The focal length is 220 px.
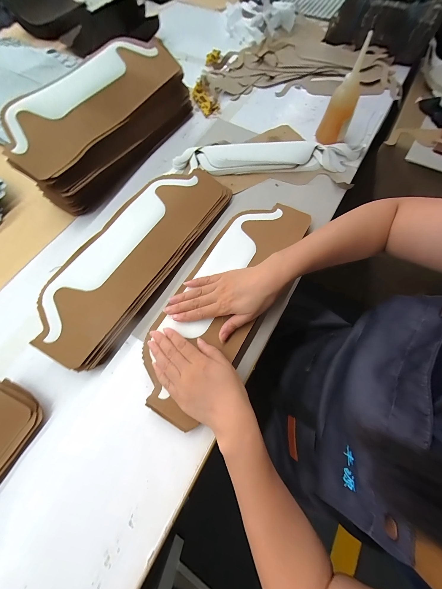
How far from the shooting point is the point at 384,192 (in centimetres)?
59.4

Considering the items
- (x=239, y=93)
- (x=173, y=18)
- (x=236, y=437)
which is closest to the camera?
(x=236, y=437)

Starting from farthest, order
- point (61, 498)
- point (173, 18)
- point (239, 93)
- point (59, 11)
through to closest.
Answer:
point (173, 18) > point (59, 11) > point (239, 93) > point (61, 498)

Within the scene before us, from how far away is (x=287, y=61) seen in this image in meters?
0.619

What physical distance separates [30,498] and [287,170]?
0.703 m

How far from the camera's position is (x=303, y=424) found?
0.375 m

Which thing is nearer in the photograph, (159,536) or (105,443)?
(159,536)

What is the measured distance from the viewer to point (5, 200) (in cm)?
46.0

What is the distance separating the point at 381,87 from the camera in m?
0.622

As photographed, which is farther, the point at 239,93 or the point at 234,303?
the point at 239,93

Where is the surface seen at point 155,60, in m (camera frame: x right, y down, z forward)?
(-0.139, -0.499, 0.471)

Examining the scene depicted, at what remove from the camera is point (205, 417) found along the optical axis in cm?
27.9

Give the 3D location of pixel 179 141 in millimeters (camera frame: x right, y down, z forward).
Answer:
(-101, -376, 545)

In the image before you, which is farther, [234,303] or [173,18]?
[173,18]

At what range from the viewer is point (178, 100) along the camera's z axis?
1.758 ft

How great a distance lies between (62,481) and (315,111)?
2.947 ft

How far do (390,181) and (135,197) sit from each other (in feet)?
2.090

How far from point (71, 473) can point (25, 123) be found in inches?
22.06

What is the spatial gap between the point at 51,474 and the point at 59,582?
0.351 ft

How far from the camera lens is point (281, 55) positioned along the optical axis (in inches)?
24.79

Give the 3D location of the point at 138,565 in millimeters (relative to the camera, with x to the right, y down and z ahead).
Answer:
(-97, 315, 257)

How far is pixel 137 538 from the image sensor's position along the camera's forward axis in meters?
0.267

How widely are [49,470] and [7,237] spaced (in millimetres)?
441
